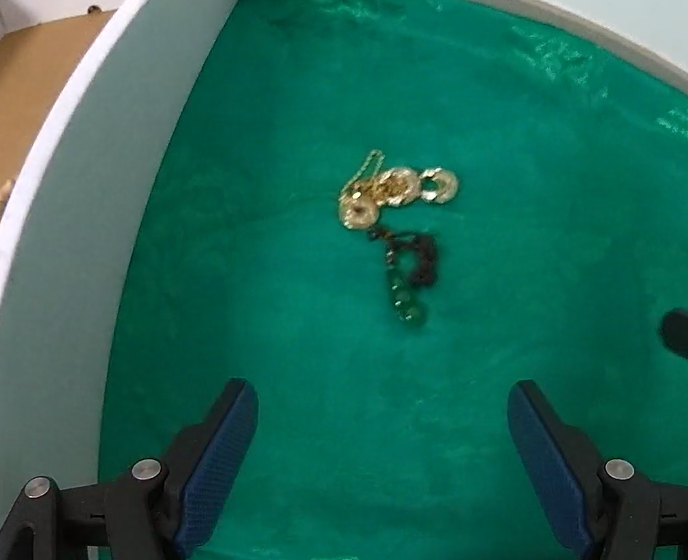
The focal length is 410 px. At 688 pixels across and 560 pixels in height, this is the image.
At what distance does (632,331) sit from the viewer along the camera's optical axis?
23.3cm

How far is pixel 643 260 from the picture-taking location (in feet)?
0.825

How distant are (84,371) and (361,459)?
0.495ft

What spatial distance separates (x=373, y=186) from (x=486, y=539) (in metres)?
0.219

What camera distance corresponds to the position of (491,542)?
18.7 centimetres

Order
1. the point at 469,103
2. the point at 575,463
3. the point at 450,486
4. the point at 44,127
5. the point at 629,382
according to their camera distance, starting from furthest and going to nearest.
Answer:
the point at 469,103
the point at 629,382
the point at 450,486
the point at 44,127
the point at 575,463

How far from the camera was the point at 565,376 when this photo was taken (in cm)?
22.0

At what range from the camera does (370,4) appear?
0.967 feet

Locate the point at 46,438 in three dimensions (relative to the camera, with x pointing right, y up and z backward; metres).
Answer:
(-0.135, -0.070, -0.139)

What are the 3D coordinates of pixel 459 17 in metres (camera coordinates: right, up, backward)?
(0.094, 0.224, -0.290)

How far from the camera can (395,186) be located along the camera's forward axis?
0.246 m

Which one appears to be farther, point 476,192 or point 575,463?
point 476,192

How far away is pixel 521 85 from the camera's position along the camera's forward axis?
0.293m

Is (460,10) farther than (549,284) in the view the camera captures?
Yes

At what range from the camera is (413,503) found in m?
0.193

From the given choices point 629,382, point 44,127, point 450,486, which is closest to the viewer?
point 44,127

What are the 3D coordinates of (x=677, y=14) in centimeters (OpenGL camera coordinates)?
(30.6, 25.4, -22.8)

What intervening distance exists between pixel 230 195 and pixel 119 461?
0.169 metres

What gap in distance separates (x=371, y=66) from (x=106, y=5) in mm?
282

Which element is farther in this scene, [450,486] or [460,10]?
[460,10]

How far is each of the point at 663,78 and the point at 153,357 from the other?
0.503 m

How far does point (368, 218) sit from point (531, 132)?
0.154 m

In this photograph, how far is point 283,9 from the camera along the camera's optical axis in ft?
0.980
